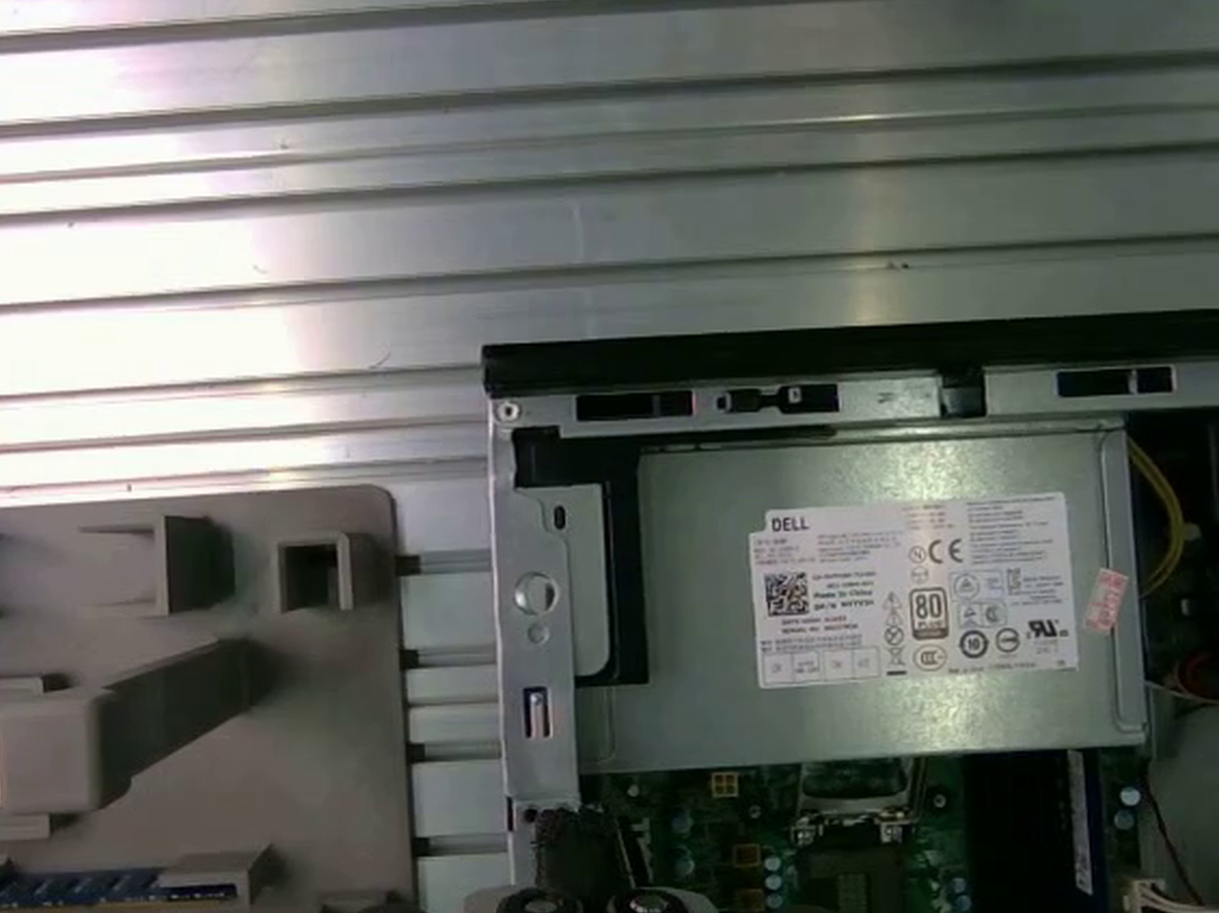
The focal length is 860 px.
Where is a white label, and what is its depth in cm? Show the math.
Position in the image: (889, 590)
Edges: (753, 600), (1072, 579)
Size in the image = √((1072 − 753)² + (600 − 579)²) = 320 px
True size ≈ 7.7 cm
Distance from the camera = focal length × true size ÷ size in the image = 860 × 7.7 ÷ 320 = 20.7 cm
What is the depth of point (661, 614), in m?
0.205
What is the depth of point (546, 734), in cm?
19.1
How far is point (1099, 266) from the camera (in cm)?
36.6
